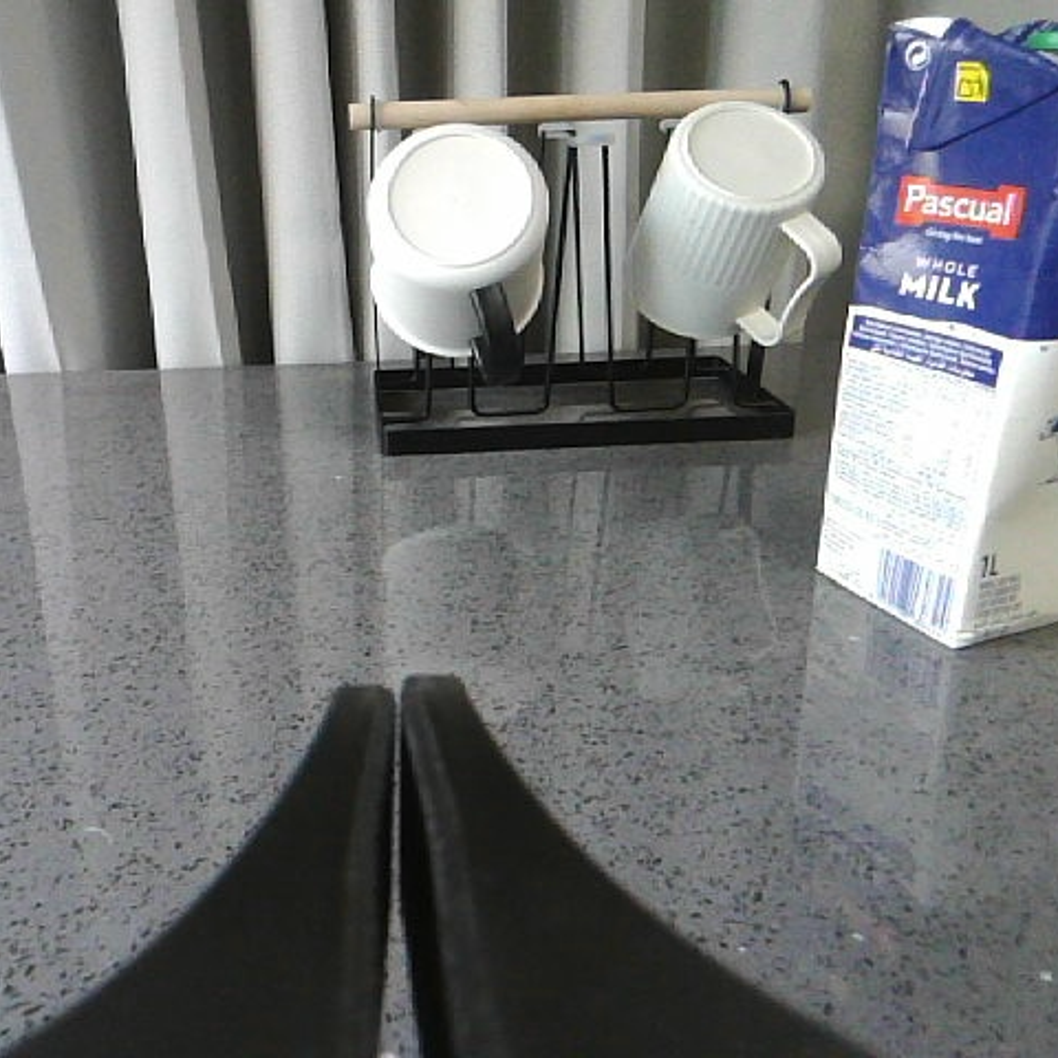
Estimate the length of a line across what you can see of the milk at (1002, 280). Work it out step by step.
Real size ≈ 19.3 cm
Edge pixels: (959, 647), (1031, 45)
Size in the image = √((1031 − 959)² + (647 − 45)²) = 606 px
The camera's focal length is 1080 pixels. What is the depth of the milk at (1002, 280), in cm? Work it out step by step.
Depth = focal length × real size ÷ size in the image = 1080 × 19.3 ÷ 606 = 34.4 cm
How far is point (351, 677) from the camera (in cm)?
37.0
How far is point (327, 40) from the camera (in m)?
0.691
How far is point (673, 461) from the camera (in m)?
0.555
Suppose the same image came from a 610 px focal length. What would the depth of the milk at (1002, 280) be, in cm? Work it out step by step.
Depth = focal length × real size ÷ size in the image = 610 × 19.3 ÷ 606 = 19.4 cm
